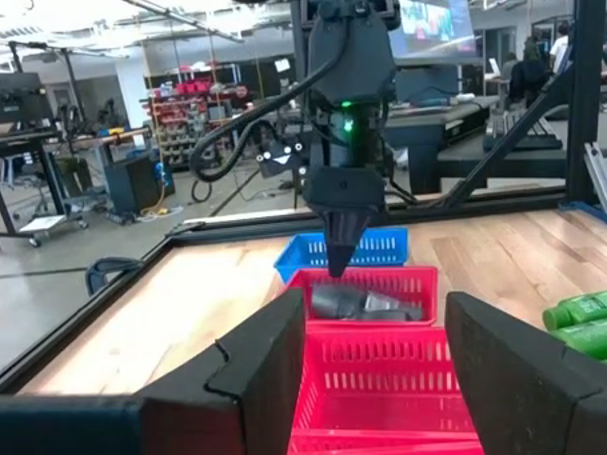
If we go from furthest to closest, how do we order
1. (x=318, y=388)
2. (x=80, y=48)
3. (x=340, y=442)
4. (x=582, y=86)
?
(x=80, y=48) → (x=582, y=86) → (x=318, y=388) → (x=340, y=442)

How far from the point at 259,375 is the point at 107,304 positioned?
685 millimetres

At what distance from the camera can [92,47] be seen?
4.376 metres

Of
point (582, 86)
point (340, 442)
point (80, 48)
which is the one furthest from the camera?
point (80, 48)

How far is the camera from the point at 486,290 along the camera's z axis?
53.4 cm

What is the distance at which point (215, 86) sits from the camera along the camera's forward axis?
439.0 cm

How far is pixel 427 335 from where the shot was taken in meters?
0.362

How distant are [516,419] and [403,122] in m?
1.094

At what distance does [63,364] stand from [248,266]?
0.311 m

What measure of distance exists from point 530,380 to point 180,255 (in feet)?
2.773

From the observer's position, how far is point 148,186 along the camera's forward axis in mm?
3862

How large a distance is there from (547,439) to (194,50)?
4.881m

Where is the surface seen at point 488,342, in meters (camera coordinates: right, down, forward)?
(0.035, 0.022, 0.079)

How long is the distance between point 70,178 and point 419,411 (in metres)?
4.112

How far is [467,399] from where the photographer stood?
90 millimetres

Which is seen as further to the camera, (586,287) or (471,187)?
(471,187)

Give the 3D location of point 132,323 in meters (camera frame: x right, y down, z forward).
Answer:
(-0.234, 0.133, 0.612)

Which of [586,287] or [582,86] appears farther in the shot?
[582,86]

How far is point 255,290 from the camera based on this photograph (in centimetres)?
65.6

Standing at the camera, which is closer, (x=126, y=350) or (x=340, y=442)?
(x=340, y=442)

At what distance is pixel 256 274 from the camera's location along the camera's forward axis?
2.340ft

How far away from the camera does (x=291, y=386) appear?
8.8 centimetres

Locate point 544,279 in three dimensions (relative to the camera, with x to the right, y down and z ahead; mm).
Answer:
(317, 68, 541)
